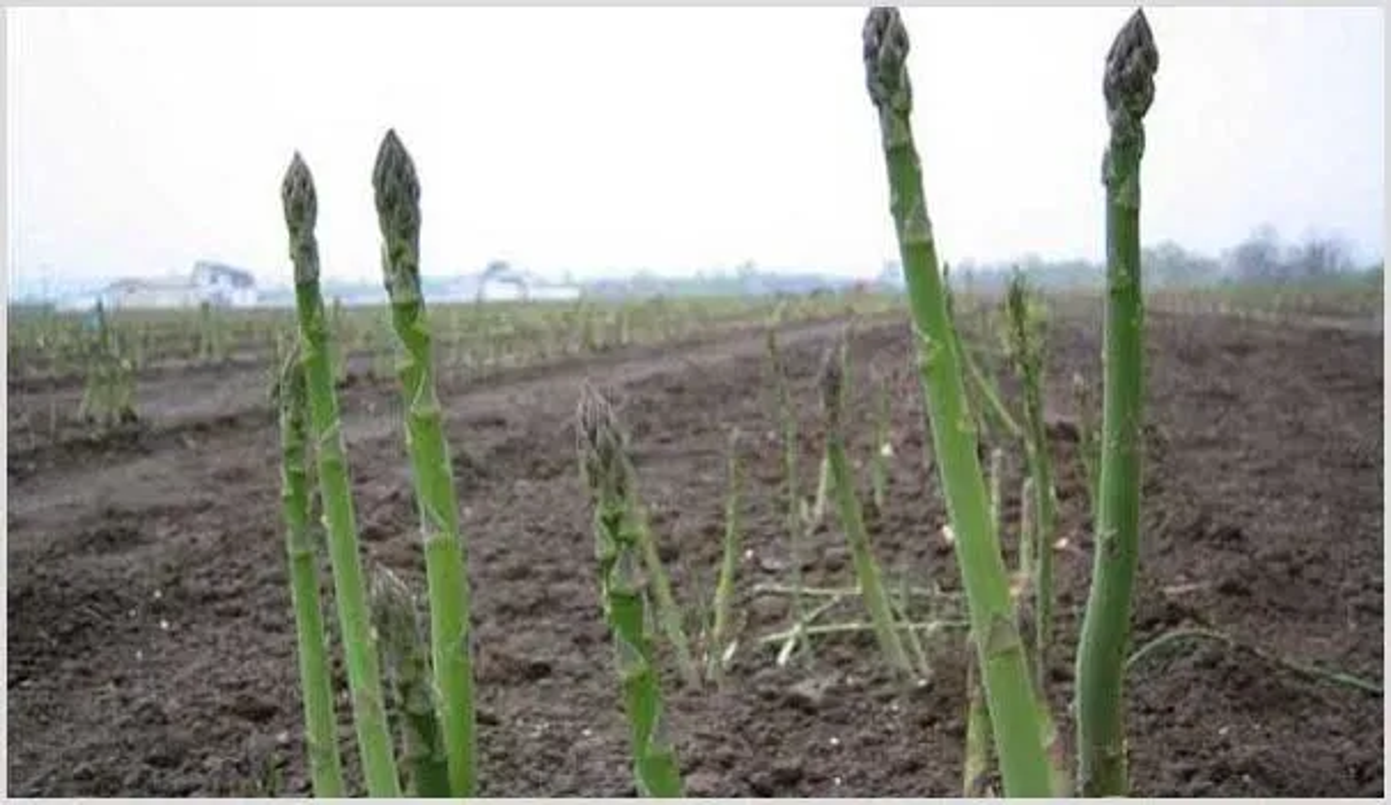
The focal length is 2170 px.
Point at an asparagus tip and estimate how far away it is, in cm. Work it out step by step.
Position in the image: (832, 384)
Endpoints: (832, 427), (836, 342)
Span in pixels = sqrt((836 - 832)^2 + (427 - 342)^2) = 85 px
True span ≈ 5.1 cm
Distance = focal length * true span / span in pixels = 2170 * 5.1 / 85 = 130.2 cm
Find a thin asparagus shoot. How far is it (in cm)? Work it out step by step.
Position in the image: (790, 471)
Endpoints: (776, 310), (809, 654)
Span in pixels = sqrt((809 - 776)^2 + (654 - 310)^2) = 346 px
True span ≈ 23.5 cm
Distance = focal length * true span / span in pixels = 2170 * 23.5 / 346 = 147.4 cm
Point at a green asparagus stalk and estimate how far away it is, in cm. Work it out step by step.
Position in the image: (1038, 469)
Endpoints: (1015, 271), (1043, 693)
Span in pixels = sqrt((1043 - 1015)^2 + (693 - 271)^2) = 423 px
True span ≈ 21.0 cm
Distance = focal length * true span / span in pixels = 2170 * 21.0 / 423 = 107.7 cm
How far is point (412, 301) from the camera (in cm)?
93.1
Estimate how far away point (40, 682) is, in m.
1.369
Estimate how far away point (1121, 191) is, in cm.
91.8
